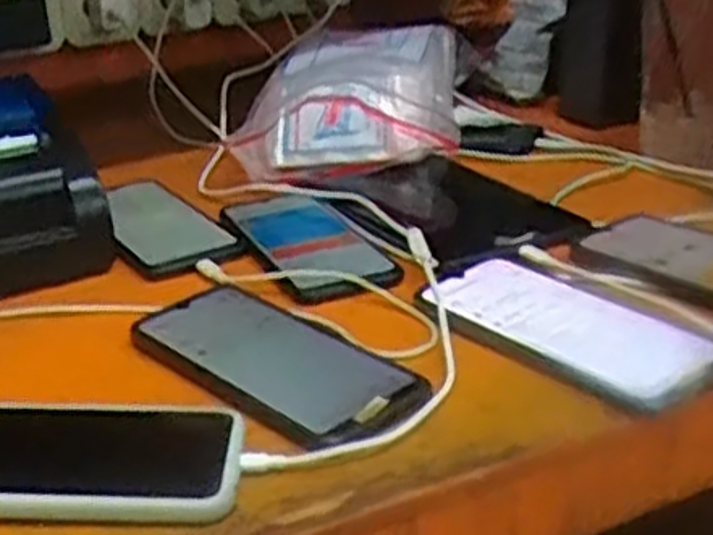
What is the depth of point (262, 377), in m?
0.574
